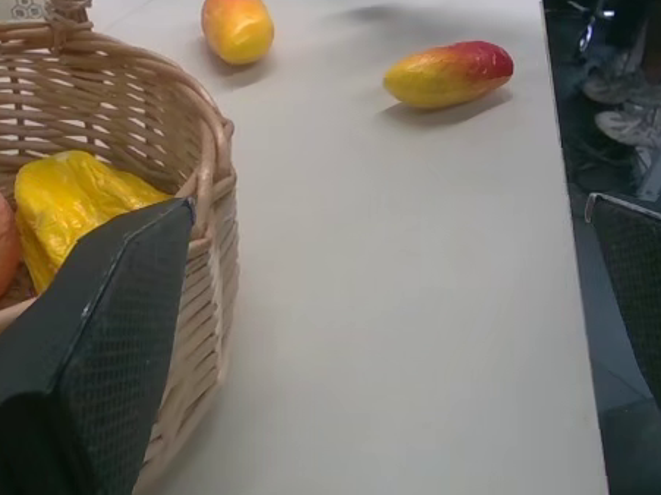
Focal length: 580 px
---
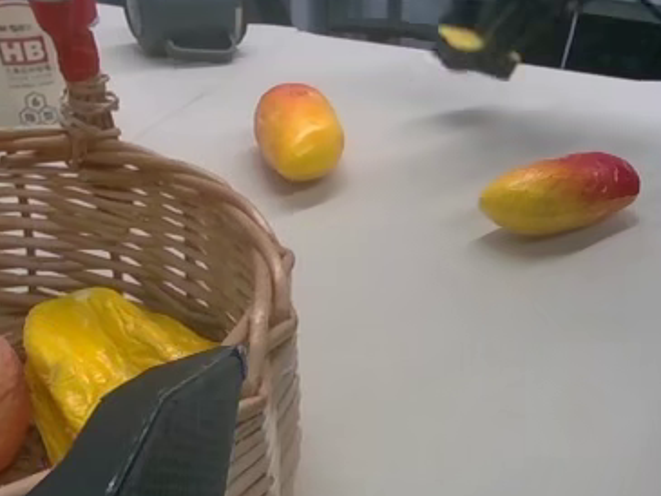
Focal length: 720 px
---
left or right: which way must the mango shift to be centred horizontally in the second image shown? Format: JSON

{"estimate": "left"}

